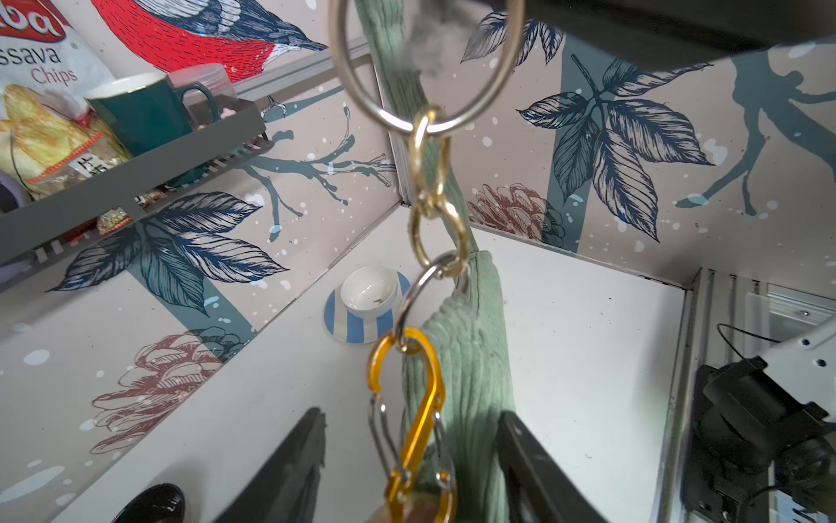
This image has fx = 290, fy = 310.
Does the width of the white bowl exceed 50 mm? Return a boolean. True
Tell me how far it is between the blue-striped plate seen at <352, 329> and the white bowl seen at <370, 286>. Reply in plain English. Estimated: 95 mm.
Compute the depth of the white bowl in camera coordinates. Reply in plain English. The white bowl sits about 651 mm away.
